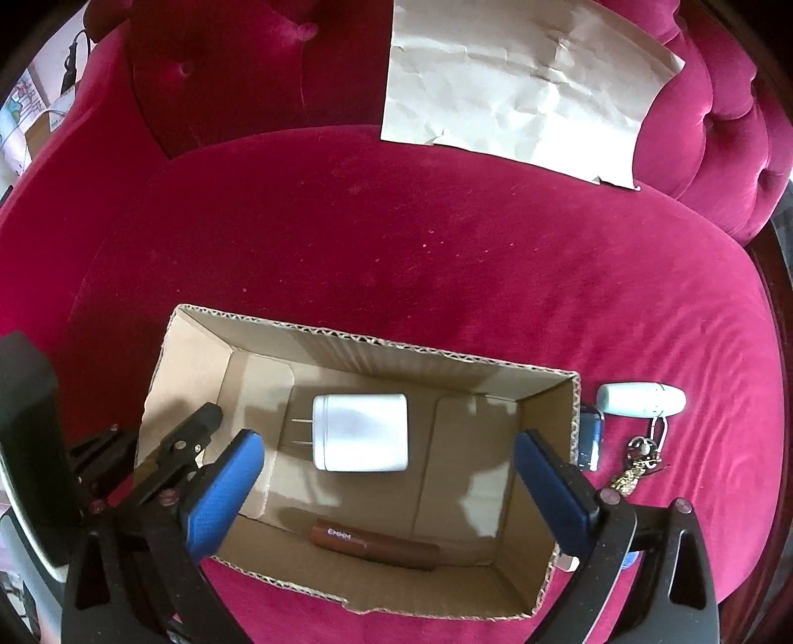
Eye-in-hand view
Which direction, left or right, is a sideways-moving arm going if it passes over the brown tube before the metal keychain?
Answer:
right
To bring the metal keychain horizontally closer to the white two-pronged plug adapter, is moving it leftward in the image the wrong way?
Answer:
no
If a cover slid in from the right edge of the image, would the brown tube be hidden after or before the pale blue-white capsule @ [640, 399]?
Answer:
after
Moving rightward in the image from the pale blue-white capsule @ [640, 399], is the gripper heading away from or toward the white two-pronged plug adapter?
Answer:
away from
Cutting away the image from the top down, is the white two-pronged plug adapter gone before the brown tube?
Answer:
yes
